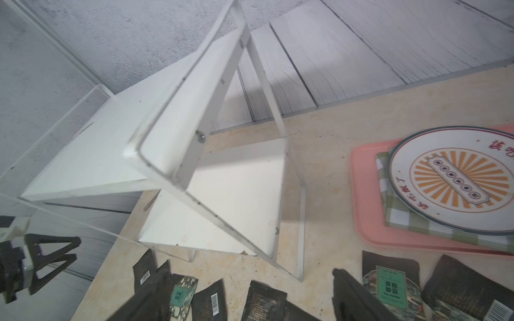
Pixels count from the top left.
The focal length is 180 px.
What is the separation between the fingertips and the pink tray at (364, 194), in cm? Answer: Distance is 34.6 cm.
